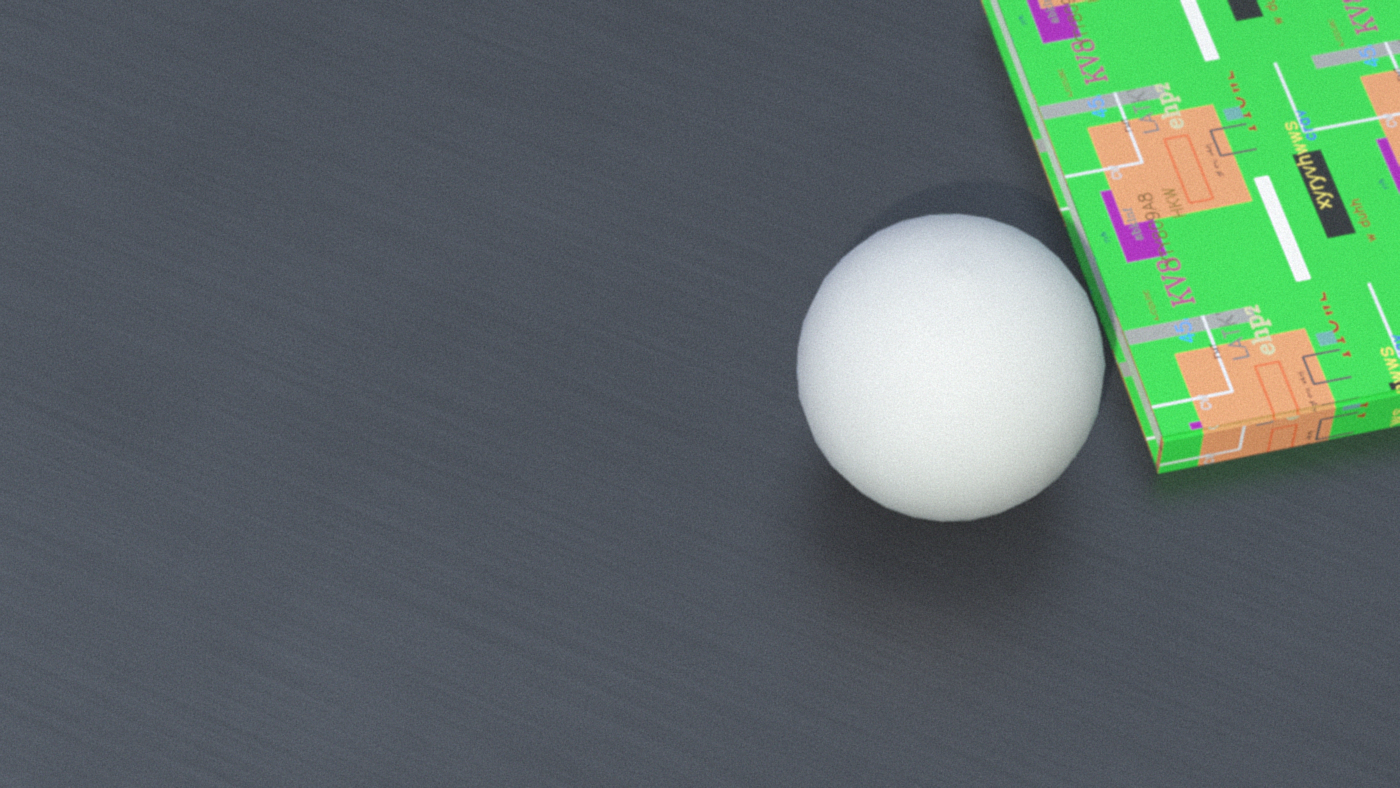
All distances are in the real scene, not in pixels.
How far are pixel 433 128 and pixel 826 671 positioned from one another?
0.577 feet

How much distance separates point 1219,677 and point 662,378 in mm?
144

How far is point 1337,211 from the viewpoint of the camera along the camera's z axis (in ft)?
3.08

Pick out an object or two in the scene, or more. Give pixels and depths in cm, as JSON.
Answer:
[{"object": "ball", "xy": [950, 367], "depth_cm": 85.4}]

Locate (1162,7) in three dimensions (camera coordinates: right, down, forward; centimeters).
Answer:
(11.1, -9.2, 97.4)

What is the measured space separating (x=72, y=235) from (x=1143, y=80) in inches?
9.98

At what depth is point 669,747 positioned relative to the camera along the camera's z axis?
87.0 centimetres

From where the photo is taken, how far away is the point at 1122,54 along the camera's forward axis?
0.97 meters

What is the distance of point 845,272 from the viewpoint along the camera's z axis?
0.88 meters

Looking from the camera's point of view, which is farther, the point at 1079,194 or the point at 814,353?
the point at 1079,194

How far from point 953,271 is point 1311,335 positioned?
10.3cm

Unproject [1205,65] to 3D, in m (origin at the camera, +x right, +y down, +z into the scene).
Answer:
(0.119, -0.078, 0.964)

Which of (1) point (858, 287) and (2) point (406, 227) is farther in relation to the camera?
(2) point (406, 227)

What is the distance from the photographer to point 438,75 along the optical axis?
0.98m

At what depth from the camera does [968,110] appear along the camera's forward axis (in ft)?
3.19

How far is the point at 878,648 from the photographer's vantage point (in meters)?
0.89

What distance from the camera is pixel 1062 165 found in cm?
94.6

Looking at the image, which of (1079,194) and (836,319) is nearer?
(836,319)
